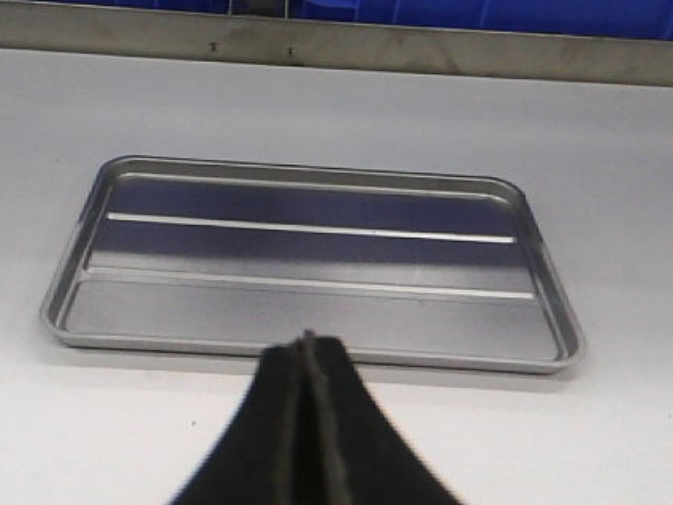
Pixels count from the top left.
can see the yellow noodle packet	0.
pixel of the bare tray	[72, 284]
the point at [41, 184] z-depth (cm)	42.5
